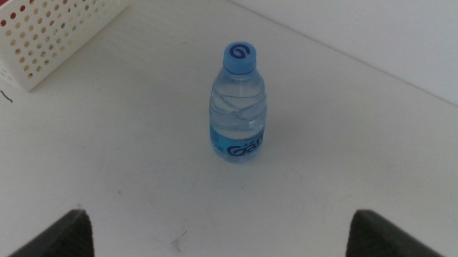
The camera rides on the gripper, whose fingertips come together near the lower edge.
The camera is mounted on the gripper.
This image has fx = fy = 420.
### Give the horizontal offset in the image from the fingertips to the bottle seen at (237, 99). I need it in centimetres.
Right: 3.5 centimetres

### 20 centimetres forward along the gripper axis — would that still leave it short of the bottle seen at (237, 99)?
Yep

